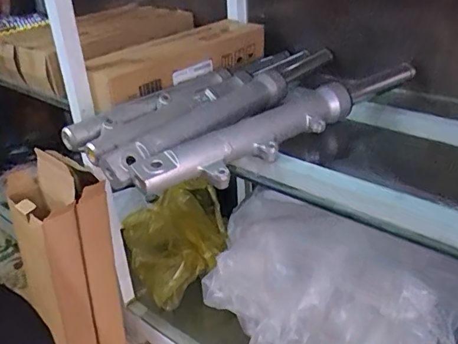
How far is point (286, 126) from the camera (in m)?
0.587
